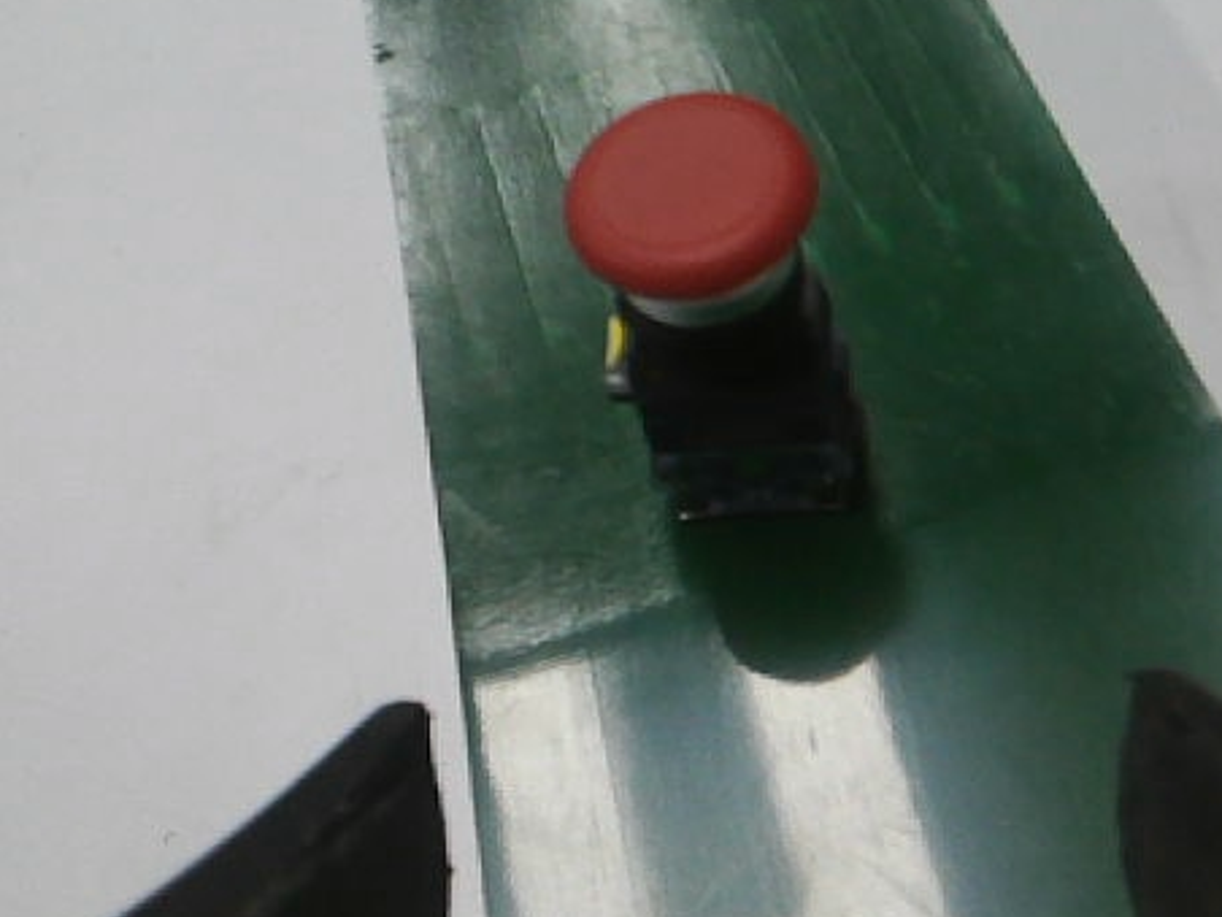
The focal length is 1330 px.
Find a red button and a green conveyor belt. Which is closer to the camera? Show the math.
Red button: pixel (696, 193), depth ≈ 18.6 cm
Green conveyor belt: pixel (796, 756), depth ≈ 22.1 cm
Comparison: 18.6 < 22.1
Closer to the camera: red button
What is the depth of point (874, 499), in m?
0.245
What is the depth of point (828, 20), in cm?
31.8
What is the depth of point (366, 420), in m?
0.359
